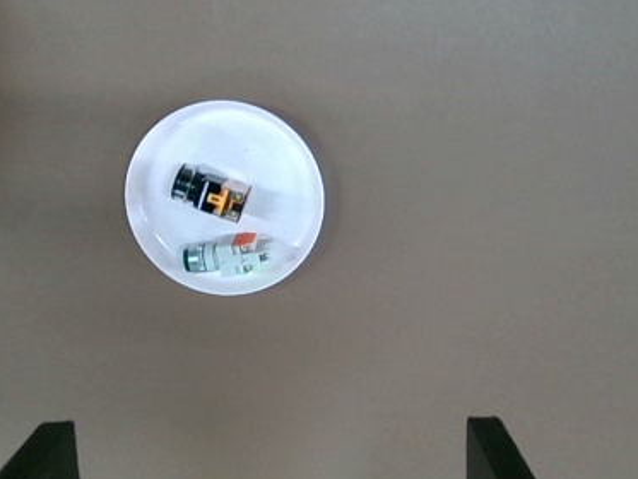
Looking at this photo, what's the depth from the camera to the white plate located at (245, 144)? 23.9 in
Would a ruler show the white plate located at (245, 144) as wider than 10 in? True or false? False
